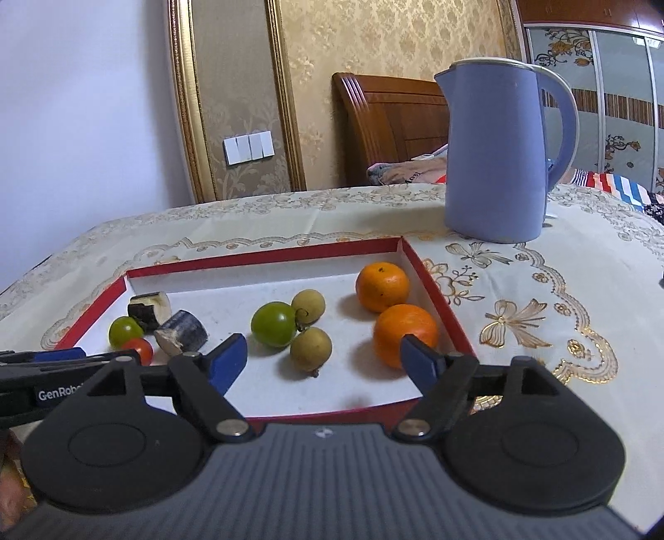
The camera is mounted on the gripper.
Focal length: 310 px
Operator: Depth of pixel 453,88 from the viewer, in centimetres?
Robot: About 32.1 cm
Operator: Estimate the distance that separates pixel 453,88 and pixel 287,409. (in centimetres)
Robot: About 39.1 cm
Operator: How far from the camera would you say pixel 287,409 is, in centimetres?
Robot: About 17.4 cm
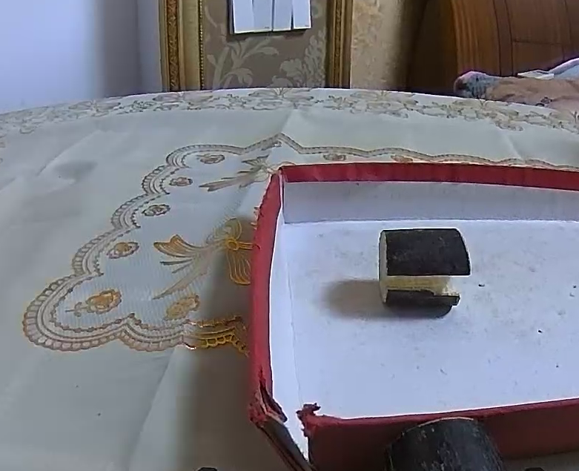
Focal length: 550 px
Operator: Depth of pixel 111,440 from the viewer, in centimetres?
Robot: About 17.2 cm
Operator: Estimate the distance that separates pixel 466,15 and pixel 491,47. (in centimetres)
Robot: About 12.4 cm
Operator: How far from the camera would you say pixel 445,368 is, in centimetres?
Robot: About 20.2 cm
